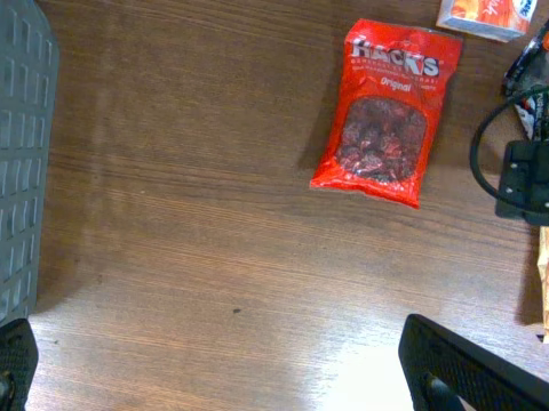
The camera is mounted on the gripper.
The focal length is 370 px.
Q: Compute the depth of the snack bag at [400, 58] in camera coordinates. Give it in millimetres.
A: 345 millimetres
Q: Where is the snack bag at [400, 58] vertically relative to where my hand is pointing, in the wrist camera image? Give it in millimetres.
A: 45 millimetres up
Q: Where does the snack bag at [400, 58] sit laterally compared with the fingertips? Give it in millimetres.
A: 169 millimetres to the right
